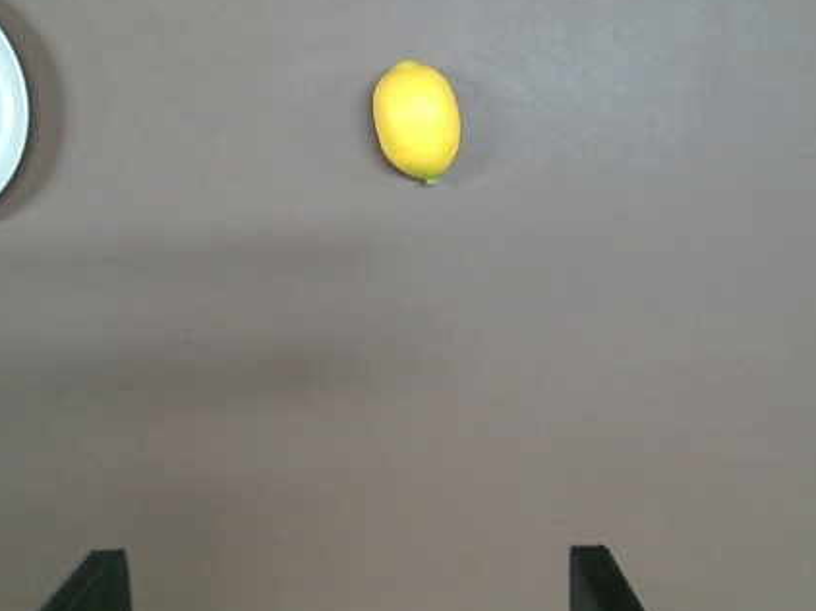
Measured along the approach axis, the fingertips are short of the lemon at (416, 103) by 0.39 metres.
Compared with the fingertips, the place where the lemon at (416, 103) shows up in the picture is higher.
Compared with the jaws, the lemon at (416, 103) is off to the right.
